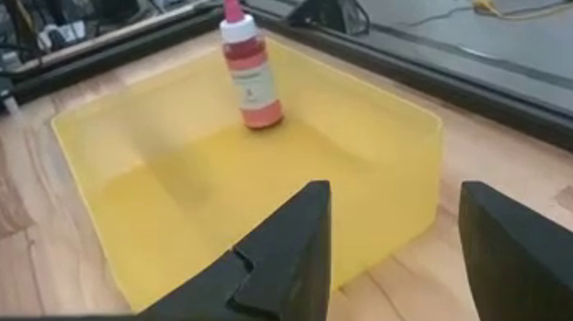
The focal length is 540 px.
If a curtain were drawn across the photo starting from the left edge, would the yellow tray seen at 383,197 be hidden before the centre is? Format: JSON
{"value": "no"}
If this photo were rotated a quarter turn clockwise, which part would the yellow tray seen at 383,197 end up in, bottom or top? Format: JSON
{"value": "bottom"}
